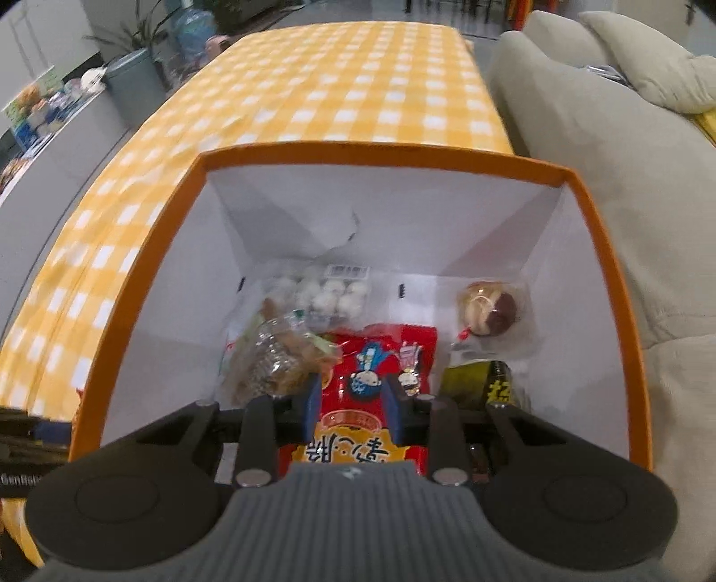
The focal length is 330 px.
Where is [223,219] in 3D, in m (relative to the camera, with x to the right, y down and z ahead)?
(-0.080, -0.051, 0.193)

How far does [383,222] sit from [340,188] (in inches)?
1.38

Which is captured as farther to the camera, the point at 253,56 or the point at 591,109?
the point at 253,56

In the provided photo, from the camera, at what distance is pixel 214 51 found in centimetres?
137.8

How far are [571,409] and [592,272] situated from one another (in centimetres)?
6.7

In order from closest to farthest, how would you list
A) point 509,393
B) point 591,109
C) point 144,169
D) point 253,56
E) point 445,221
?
point 509,393 < point 445,221 < point 144,169 < point 591,109 < point 253,56

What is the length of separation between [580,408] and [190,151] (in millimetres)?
459

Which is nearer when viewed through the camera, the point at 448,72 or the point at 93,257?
the point at 93,257

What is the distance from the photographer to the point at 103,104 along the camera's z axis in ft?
3.505

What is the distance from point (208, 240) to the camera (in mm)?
179

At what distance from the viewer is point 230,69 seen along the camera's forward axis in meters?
0.516

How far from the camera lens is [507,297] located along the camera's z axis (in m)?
0.189

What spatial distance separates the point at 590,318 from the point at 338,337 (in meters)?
0.137

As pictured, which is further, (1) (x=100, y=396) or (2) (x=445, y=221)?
(2) (x=445, y=221)

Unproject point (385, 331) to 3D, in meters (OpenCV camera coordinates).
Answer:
(0.019, 0.018, 0.198)

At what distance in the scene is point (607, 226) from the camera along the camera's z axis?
0.346m

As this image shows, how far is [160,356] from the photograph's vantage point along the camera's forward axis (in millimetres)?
143

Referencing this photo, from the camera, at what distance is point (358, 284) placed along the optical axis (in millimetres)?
210

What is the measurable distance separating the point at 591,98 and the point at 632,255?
379 millimetres

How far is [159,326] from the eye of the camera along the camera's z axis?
0.462ft

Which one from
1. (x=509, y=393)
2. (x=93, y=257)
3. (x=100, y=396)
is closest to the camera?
(x=100, y=396)

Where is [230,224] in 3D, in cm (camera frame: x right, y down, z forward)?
(-7.9, -4.9, 20.1)

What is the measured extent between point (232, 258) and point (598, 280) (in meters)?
0.211
